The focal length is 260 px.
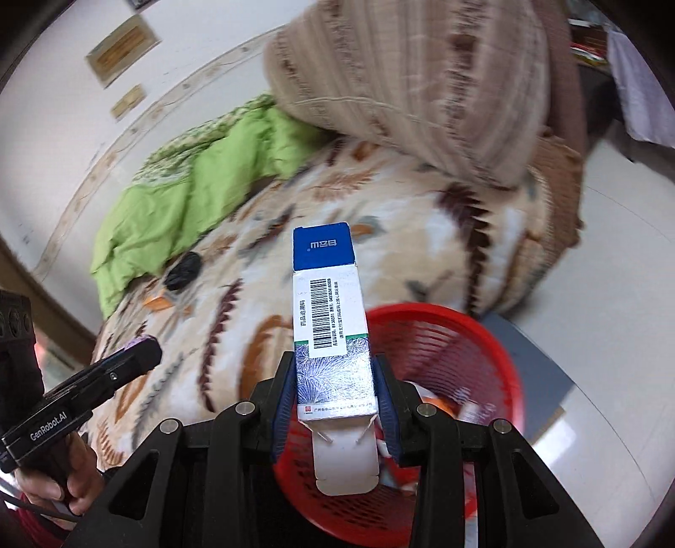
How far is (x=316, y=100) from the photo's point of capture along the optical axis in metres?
0.514

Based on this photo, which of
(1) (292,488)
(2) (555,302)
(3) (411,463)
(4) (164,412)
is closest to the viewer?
(3) (411,463)

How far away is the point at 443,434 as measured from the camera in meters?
0.065

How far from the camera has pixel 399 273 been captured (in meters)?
0.283

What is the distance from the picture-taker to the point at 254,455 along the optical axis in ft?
0.209

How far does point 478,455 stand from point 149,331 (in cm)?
68.2

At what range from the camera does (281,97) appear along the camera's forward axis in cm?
60.5

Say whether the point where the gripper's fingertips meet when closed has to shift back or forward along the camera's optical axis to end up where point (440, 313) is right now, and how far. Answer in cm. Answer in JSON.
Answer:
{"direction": "forward", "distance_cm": 8.1}

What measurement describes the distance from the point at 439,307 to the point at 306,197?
1.371 ft

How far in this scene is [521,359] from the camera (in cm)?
28.9

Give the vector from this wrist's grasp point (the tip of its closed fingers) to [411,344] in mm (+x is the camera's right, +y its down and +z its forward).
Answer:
(79, 18, 120)

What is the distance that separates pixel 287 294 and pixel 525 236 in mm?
340

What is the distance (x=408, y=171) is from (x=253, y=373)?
0.402 m

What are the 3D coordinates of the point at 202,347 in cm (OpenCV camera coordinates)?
(-20.3, 8.7, 36.0)

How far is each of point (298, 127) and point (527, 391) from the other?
84.1 centimetres

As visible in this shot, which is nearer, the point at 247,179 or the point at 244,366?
the point at 244,366

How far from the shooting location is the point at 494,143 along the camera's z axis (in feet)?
0.671

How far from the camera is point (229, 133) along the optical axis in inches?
28.68

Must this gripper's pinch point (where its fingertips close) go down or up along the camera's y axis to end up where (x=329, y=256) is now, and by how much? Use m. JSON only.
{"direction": "up", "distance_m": 0.055}

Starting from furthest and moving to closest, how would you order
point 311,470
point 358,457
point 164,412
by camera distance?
point 164,412 > point 311,470 > point 358,457

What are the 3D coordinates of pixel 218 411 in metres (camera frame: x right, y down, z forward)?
(-0.146, 0.153, 0.281)

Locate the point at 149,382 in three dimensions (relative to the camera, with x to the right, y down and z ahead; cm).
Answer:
(-34.6, 17.2, 37.6)

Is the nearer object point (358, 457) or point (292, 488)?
point (358, 457)

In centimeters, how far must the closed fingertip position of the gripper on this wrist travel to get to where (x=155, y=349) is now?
11.1

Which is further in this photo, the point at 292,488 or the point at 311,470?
the point at 311,470

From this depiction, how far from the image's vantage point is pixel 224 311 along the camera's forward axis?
390 mm

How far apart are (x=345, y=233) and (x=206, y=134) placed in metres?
0.957
